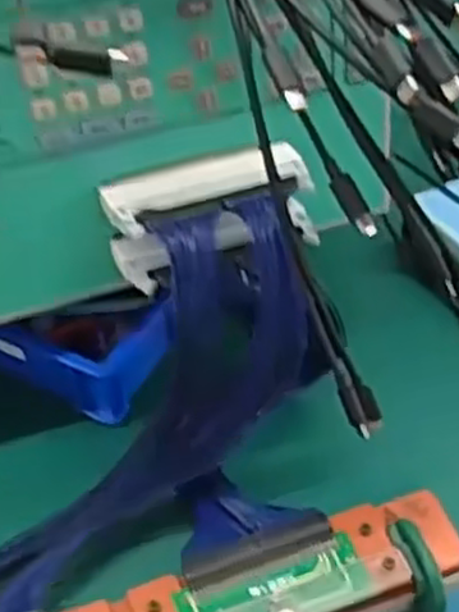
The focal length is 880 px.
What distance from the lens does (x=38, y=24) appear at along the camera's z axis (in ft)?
1.322

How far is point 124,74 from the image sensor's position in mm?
433

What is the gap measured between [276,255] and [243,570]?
162mm

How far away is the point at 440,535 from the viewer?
47.6 cm

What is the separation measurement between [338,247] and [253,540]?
21.7 cm

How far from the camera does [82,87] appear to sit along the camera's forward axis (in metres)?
0.427

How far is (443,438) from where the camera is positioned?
57.8 centimetres

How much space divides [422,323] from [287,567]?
209mm

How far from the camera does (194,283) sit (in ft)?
1.391

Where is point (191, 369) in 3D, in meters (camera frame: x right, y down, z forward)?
(-0.018, 0.032, 0.431)

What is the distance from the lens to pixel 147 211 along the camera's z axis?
0.437 m

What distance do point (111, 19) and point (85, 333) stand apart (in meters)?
0.211

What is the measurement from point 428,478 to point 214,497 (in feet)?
0.587

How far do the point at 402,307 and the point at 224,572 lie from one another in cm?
22.8

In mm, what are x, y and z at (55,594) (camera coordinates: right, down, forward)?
(-92, 153, 459)

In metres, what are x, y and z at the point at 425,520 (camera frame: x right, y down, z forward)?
(0.110, 0.121, 0.479)

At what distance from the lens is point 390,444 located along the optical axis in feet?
1.918

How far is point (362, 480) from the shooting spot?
0.580 metres
